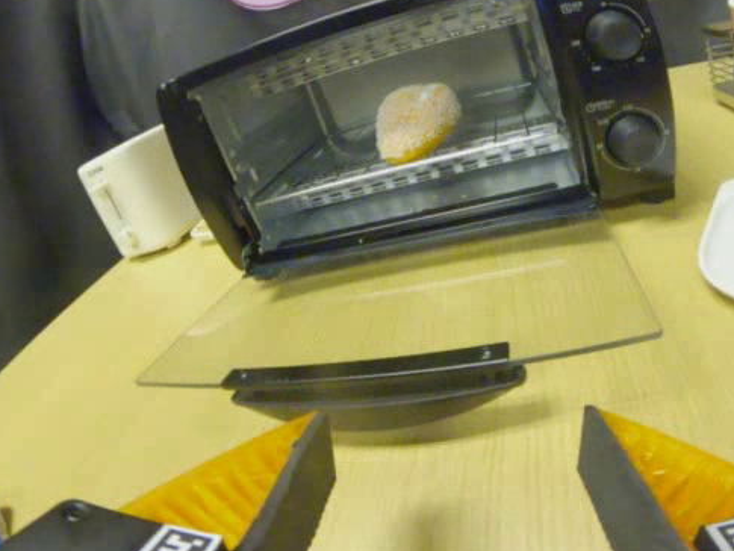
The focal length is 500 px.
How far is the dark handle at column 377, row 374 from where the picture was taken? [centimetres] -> I'd say 18.2 cm.
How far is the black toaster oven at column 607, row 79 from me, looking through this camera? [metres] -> That's 0.237 m.
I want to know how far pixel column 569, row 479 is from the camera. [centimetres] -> Roughly 15.9 cm.
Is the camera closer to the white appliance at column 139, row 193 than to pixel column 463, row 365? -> no
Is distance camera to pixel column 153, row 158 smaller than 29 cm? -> no
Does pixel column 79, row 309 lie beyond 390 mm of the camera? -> yes
